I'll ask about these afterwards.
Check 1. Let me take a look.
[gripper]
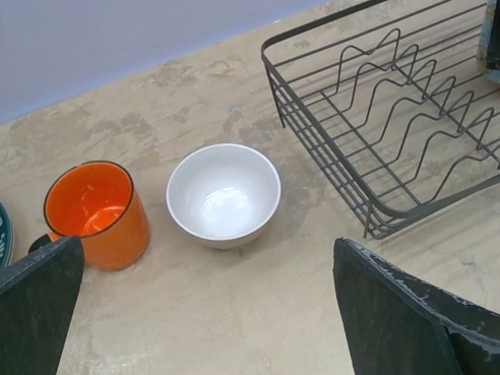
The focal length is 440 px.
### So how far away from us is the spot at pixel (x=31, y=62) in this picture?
It's roughly 56.8 cm from the lens.

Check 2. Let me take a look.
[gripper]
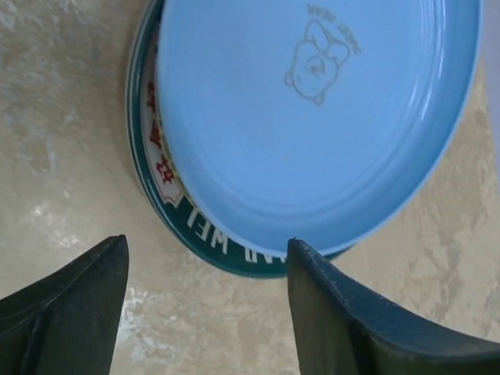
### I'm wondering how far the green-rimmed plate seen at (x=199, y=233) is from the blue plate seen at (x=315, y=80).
Looks like 10.0 cm.

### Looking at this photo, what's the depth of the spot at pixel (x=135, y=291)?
Estimated at 24.3 cm.

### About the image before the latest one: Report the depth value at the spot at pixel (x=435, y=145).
It's roughly 53.0 cm from the lens.

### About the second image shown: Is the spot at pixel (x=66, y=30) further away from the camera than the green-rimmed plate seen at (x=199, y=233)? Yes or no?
no

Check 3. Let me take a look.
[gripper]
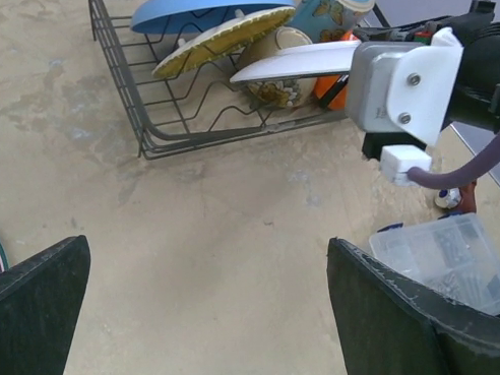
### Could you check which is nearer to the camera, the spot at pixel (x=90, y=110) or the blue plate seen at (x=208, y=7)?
the blue plate seen at (x=208, y=7)

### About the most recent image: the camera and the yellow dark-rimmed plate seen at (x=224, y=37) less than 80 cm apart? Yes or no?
yes

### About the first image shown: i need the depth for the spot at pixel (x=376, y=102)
57.3 cm, roughly.

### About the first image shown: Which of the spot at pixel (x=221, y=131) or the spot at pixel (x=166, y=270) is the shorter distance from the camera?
The spot at pixel (x=166, y=270) is closest.

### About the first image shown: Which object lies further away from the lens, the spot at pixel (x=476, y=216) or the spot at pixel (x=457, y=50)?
The spot at pixel (x=457, y=50) sits farther back.

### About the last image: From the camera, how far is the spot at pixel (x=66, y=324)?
I'd say 12.5 cm.

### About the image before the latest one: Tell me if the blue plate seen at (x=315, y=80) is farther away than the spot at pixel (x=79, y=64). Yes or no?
yes

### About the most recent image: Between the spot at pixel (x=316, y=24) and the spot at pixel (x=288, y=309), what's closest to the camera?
The spot at pixel (x=288, y=309) is closer.

